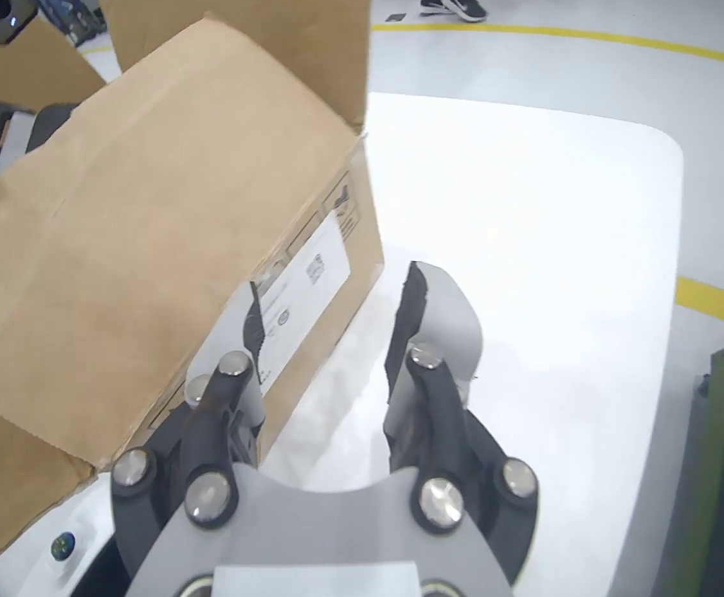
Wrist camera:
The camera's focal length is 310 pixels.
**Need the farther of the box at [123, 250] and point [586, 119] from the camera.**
Point [586, 119].

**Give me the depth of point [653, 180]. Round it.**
33 cm.

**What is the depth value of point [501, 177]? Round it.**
37 cm.

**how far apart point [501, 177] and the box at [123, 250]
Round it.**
38 cm.

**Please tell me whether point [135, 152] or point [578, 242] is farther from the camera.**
Point [578, 242].

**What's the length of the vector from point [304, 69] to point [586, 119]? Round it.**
38 cm.

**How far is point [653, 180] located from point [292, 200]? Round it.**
39 cm.

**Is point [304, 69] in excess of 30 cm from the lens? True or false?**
False.

